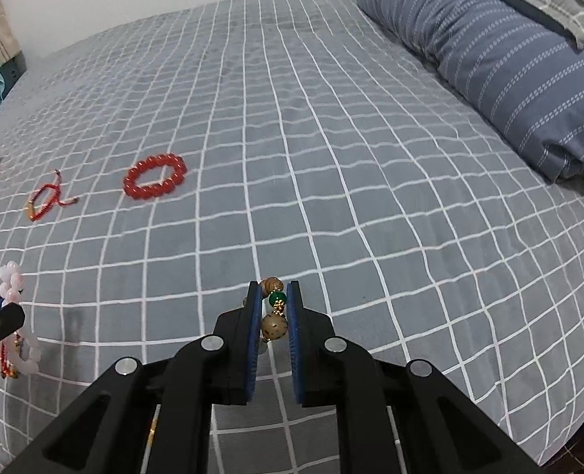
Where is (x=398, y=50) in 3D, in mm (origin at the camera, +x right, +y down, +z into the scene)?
(285, -474, 558)

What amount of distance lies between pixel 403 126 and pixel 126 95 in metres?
0.51

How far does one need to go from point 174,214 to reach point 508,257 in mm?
343

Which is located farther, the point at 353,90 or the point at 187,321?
the point at 353,90

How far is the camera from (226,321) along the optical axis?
0.292 ft

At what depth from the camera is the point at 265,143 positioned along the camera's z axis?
31.6 centimetres

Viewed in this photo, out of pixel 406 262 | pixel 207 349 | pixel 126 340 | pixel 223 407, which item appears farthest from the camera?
pixel 406 262

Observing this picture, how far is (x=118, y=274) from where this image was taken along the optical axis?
0.21 meters

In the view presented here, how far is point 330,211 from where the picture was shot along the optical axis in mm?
255

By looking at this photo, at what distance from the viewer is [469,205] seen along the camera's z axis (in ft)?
0.83

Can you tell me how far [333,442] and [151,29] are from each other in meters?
1.09

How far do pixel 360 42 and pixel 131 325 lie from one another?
29.84 inches

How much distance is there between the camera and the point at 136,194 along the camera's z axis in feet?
0.88

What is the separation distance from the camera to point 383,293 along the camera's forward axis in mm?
211

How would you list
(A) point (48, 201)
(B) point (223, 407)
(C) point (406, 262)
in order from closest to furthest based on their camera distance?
(B) point (223, 407) → (C) point (406, 262) → (A) point (48, 201)

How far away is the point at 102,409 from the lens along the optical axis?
0.05 meters

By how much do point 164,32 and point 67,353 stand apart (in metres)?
0.91

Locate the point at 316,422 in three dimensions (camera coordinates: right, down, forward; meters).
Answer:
(0.018, 0.128, 0.160)

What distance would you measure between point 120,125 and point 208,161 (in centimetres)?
22.2

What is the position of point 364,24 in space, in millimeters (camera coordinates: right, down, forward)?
(233, -645, 643)

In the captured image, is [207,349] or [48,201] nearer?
[207,349]

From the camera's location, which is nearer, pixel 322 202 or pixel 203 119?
pixel 322 202

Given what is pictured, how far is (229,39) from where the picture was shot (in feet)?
1.92
